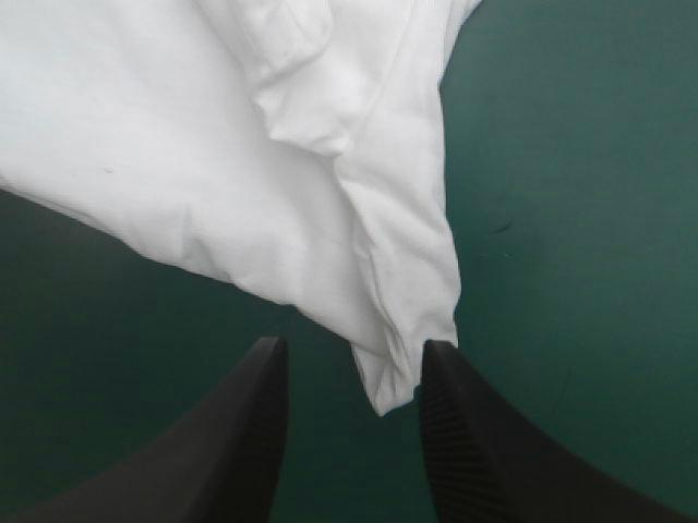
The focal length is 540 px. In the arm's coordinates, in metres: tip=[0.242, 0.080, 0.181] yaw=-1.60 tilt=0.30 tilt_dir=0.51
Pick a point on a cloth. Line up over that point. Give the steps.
Cloth: at (253, 141)
Going straight down, the gripper lands at: (382, 305)
Gap right in the image ~ -0.054 m
Gap up in the image ~ 0.058 m
Image right, in the arm's axes = (cos(yaw), sin(yaw)) = (cos(-1.60), sin(-1.60)) = (-0.029, -1.000)
Image up, in the arm's axes = (-sin(yaw), cos(yaw)) = (1.000, -0.029)
Move = gap right * image right + gap up * image up = -0.054 * (-0.029, -1.000) + 0.058 * (1.000, -0.029) = (0.060, 0.052) m
Goal = tip + move = (0.242, 0.080) + (0.060, 0.052) = (0.302, 0.132) m
Distance to move = sqrt(0.060**2 + 0.052**2) = 0.079 m
Lined up to begin with (within 0.02 m)? 0.079 >= 0.02, so no
